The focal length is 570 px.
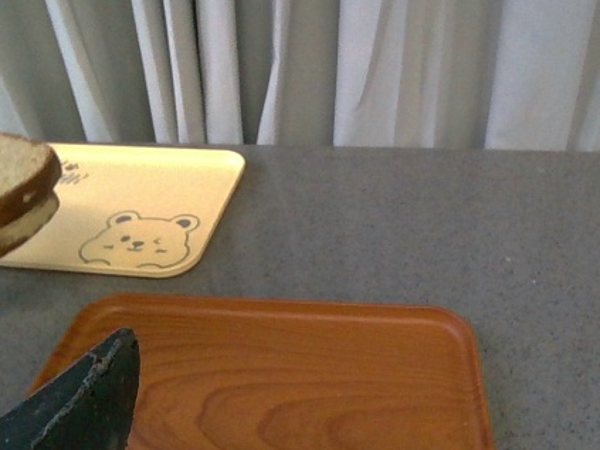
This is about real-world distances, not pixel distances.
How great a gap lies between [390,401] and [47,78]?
603 mm

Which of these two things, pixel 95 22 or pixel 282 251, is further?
pixel 95 22

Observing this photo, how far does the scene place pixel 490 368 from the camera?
40.1 cm

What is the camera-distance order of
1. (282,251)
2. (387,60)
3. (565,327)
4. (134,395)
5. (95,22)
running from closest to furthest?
(134,395)
(565,327)
(282,251)
(387,60)
(95,22)

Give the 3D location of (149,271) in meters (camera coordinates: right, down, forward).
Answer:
(-0.133, 0.041, 0.508)

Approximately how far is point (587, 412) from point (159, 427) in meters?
0.283

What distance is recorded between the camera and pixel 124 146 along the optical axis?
2.322ft

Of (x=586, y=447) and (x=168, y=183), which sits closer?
(x=586, y=447)

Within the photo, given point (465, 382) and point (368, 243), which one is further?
point (368, 243)

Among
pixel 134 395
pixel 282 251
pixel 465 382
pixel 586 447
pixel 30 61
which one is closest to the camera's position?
pixel 134 395

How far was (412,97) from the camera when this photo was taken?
2.109 ft

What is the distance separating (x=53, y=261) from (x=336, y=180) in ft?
0.992

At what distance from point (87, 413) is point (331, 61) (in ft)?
2.006

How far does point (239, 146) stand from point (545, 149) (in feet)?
1.230

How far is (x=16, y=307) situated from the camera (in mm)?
485

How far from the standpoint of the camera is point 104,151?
2.331 ft

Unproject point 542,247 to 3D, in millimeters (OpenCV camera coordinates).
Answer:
(227, 21, 517)

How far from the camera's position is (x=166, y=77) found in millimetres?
674

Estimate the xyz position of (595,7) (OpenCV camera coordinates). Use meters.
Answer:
(0.294, -0.217, 0.544)

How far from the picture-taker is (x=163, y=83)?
0.675 m

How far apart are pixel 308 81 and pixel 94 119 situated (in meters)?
0.277

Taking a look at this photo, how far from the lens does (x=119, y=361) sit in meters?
0.091

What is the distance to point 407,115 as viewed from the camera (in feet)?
2.150
